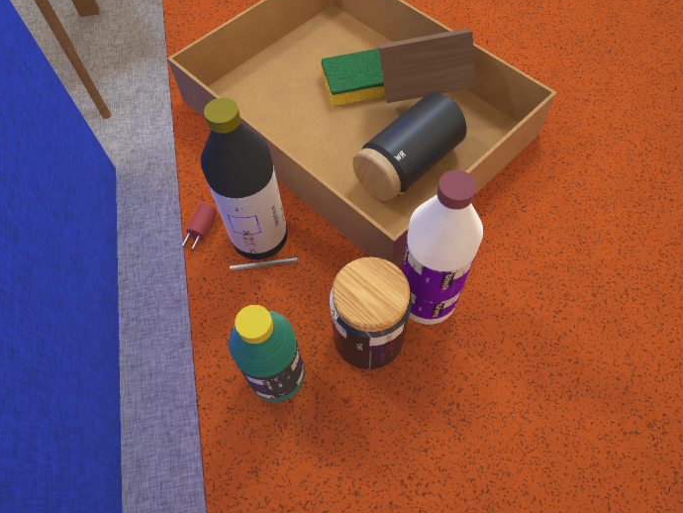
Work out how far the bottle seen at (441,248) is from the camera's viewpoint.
0.46 m
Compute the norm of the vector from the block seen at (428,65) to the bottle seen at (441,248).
0.31 m
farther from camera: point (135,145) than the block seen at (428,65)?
yes
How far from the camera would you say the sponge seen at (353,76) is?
0.74 m
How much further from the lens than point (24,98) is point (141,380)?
0.18 m
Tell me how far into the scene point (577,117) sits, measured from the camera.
0.74 m
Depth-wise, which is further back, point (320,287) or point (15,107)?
point (15,107)
